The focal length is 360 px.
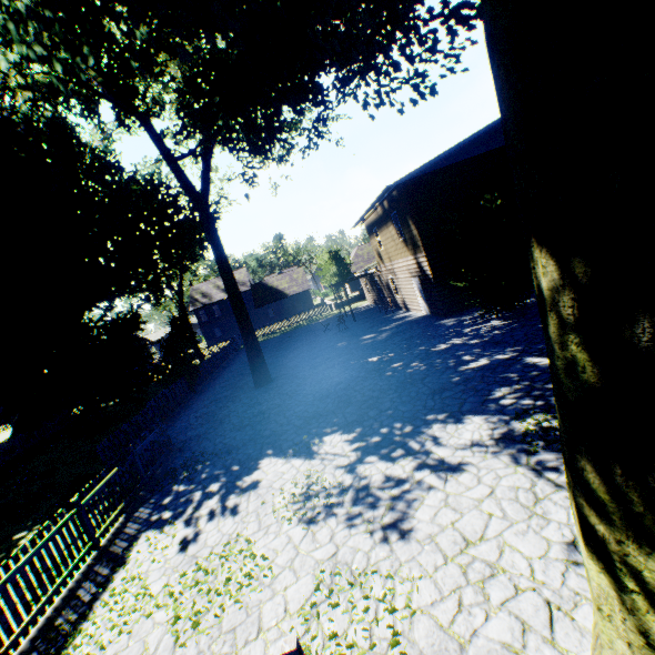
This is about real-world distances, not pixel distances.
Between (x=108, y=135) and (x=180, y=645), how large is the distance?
58.1 m

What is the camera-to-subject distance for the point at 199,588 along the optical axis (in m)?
5.48

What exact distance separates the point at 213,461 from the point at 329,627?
7.04 meters

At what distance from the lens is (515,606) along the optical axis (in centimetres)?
371

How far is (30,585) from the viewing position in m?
6.06

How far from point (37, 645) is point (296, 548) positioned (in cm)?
434

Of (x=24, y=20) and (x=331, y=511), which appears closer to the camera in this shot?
(x=331, y=511)

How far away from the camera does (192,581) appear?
5.76 metres

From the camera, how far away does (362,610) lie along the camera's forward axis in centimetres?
421

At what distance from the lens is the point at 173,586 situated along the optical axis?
5786 mm

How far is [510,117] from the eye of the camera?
218 centimetres

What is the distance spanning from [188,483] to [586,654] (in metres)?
8.83

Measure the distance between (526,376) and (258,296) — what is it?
58.7 meters

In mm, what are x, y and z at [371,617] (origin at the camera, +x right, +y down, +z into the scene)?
(506, 3346, 4130)

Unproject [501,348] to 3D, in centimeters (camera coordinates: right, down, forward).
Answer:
(539, 64, 1107)

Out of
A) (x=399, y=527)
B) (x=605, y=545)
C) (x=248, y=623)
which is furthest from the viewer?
(x=399, y=527)

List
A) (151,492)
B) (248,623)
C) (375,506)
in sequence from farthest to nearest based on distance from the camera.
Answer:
1. (151,492)
2. (375,506)
3. (248,623)

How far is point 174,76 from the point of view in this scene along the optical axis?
71.8 ft

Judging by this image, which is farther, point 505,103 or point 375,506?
point 375,506

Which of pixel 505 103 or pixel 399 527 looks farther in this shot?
pixel 399 527

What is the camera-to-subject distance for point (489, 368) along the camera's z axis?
990 centimetres

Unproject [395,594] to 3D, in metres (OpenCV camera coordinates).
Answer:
(0.82, 3.21, 4.30)

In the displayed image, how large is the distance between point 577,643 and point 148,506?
903cm
